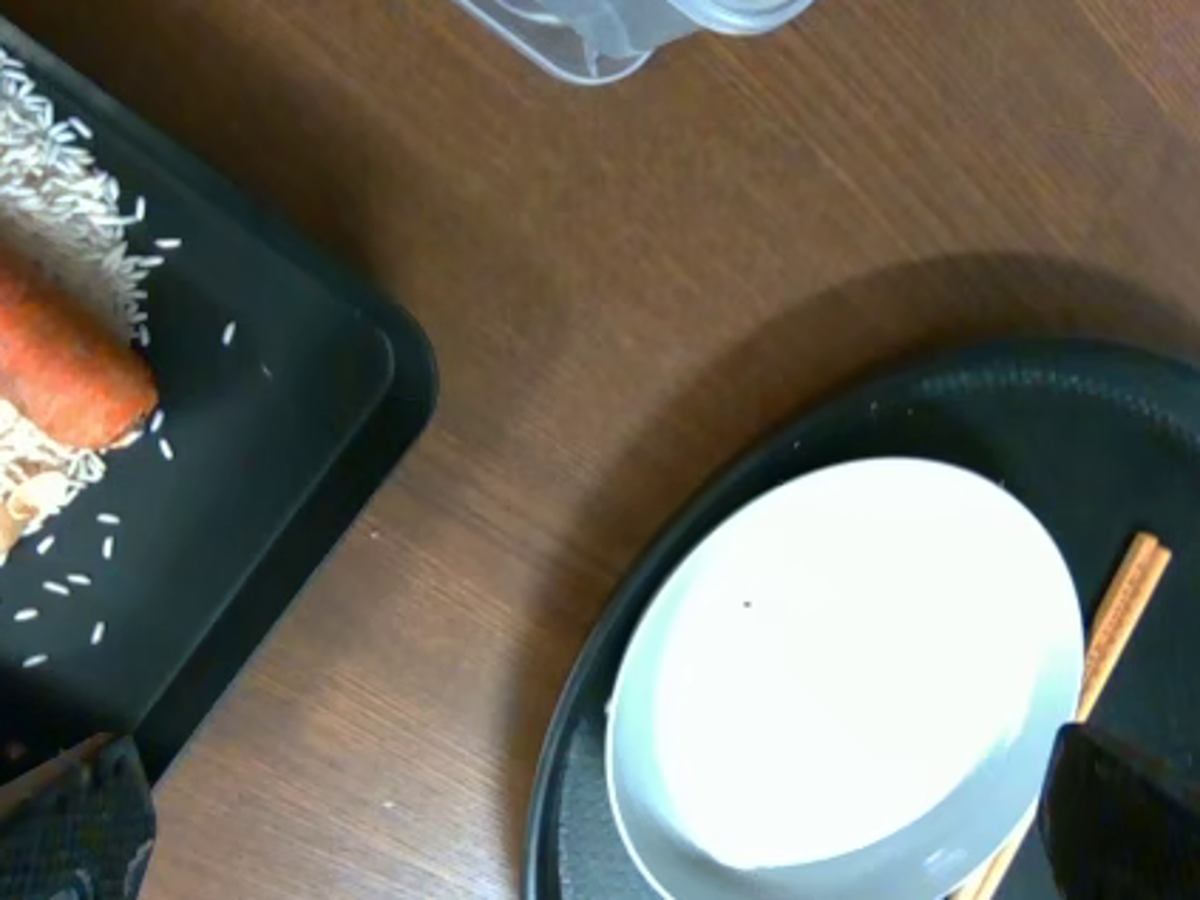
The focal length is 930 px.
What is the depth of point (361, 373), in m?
0.278
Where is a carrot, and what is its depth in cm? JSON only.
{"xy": [75, 379], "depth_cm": 22.8}
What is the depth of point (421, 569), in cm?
29.8
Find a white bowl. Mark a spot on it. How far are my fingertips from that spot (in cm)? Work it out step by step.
Where the fingertips would meet: pixel (594, 780), depth ≈ 9.5 cm
White bowl: pixel (849, 679), depth ≈ 34.3 cm
Ahead = object depth - fingertip depth = 34.3 - 9.5 = 24.8 cm
Right of the fingertips ≈ 9.2 cm
Down from the fingertips ≈ 5.0 cm
Distance = sqrt(ahead^2 + right^2 + down^2) = sqrt(24.8^2 + 9.2^2 + 5.0^2) = 26.9 cm
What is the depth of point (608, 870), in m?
0.338
